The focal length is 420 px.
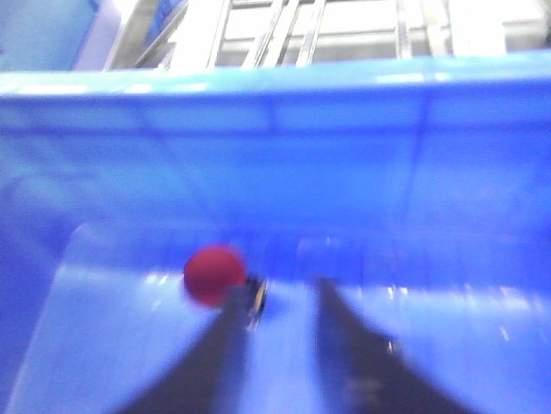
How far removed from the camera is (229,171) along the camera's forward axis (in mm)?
244

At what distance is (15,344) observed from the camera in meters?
0.295

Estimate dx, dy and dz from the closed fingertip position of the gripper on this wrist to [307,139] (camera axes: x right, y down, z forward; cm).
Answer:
(1.4, -6.1, 9.1)

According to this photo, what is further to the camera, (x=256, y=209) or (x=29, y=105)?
(x=256, y=209)

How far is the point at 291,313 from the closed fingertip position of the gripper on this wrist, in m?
0.179

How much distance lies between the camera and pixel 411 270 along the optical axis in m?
0.288

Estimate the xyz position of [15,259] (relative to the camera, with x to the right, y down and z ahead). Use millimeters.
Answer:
(-183, 42, 295)

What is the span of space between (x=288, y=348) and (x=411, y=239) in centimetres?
11.1

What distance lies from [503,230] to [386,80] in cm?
14.8

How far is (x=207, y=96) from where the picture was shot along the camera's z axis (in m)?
0.192

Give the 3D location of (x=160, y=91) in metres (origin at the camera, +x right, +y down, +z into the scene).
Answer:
(-0.055, -0.049, 0.197)

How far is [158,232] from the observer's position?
0.335 meters

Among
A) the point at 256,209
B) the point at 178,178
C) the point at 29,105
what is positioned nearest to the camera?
the point at 29,105

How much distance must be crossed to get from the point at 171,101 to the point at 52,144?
93 mm

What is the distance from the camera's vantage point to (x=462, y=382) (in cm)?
25.4

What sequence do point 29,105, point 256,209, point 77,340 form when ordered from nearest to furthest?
1. point 29,105
2. point 256,209
3. point 77,340

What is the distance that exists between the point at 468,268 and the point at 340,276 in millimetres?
84

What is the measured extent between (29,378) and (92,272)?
0.081m

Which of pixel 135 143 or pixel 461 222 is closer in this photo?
pixel 135 143

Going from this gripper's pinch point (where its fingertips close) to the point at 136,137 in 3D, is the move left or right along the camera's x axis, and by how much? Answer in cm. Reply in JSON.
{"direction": "left", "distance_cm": 7.7}

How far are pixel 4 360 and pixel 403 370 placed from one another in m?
0.306

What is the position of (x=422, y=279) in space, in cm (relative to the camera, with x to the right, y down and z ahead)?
(9.6, 5.4, 28.5)

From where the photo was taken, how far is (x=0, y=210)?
28.2cm

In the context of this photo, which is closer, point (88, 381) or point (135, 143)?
point (135, 143)

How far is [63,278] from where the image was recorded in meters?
0.330

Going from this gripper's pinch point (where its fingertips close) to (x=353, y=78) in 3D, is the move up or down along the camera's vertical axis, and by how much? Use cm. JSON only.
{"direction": "up", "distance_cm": 8.3}

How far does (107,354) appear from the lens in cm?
29.8
